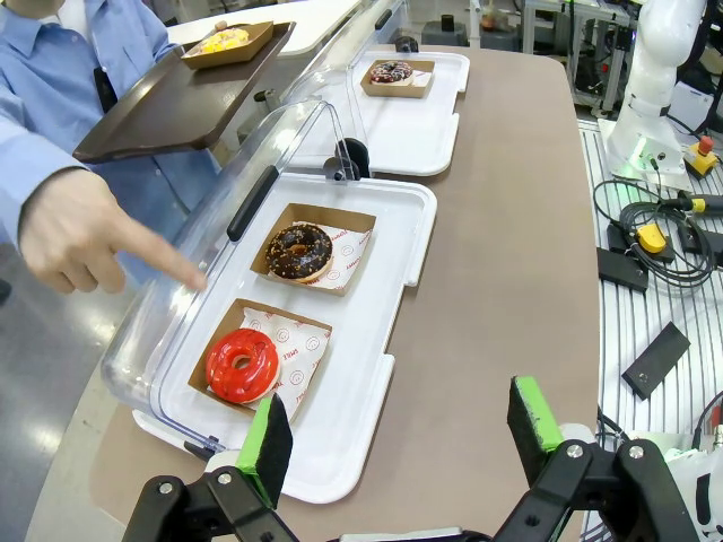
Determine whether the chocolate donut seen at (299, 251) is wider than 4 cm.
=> yes
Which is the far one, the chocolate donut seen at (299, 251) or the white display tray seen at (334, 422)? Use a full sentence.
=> Depth comparison of the chocolate donut seen at (299, 251) and the white display tray seen at (334, 422): the farther is the chocolate donut.
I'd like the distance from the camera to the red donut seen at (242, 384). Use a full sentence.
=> The distance between the camera and the red donut seen at (242, 384) comes out to 43.8 cm.
